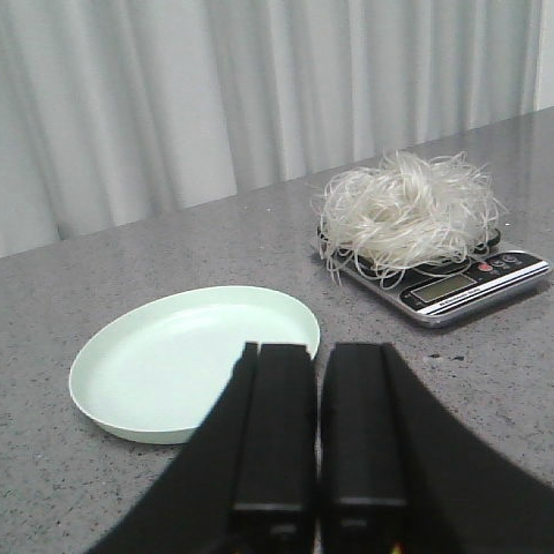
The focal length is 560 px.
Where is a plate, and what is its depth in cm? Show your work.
Position in the image: (150, 375)
Edges: (92, 419), (281, 293)
Apparent size = √((281 − 92)² + (419 − 293)²) = 227 px
Actual size ≈ 18.0 cm
Distance = focal length × actual size / apparent size = 560 × 18.0 / 227 = 44.4 cm
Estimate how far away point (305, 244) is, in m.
0.645
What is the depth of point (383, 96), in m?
0.959
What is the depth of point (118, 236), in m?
0.735
